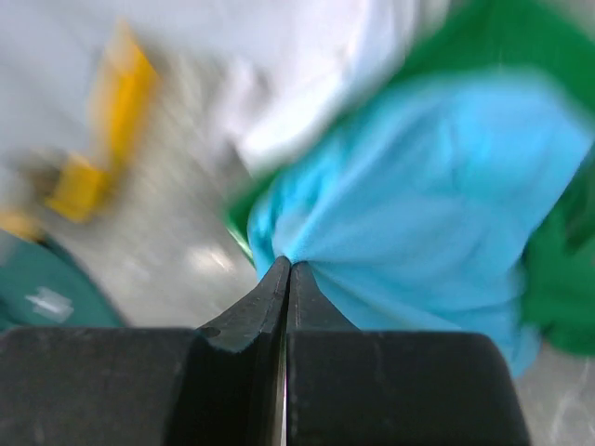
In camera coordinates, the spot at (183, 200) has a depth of 44 cm.
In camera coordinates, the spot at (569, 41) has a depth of 33 cm.
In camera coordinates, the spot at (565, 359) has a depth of 32 cm.
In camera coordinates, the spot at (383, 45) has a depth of 32 cm.
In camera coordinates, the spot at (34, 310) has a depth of 45 cm.
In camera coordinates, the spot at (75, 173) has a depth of 43 cm.
